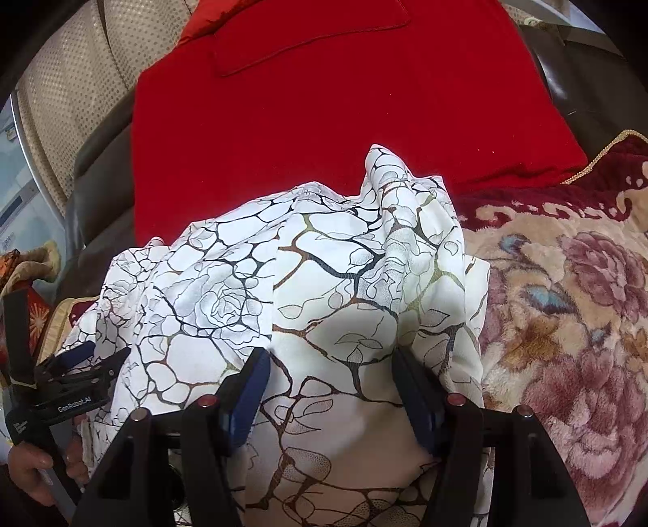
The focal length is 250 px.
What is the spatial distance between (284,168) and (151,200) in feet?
0.99

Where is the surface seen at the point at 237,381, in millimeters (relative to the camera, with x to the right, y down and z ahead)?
(-36, 40, 89)

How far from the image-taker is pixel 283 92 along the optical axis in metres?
0.30

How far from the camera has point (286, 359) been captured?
122 mm

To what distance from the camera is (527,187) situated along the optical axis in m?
0.23

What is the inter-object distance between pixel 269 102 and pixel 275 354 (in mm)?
373

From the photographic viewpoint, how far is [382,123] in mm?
283

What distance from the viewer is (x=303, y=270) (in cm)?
14.1

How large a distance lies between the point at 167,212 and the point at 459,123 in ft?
1.68

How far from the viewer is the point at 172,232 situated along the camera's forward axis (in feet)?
1.30

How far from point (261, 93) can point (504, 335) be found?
445mm

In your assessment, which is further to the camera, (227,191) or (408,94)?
(227,191)

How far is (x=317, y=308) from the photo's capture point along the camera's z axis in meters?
0.13

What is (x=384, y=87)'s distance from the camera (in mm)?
268

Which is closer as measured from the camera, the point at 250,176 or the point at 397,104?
the point at 397,104

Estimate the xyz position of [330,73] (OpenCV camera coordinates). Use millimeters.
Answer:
(4, -311, 275)

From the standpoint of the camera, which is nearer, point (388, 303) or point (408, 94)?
point (388, 303)

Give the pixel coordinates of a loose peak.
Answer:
[380,162]
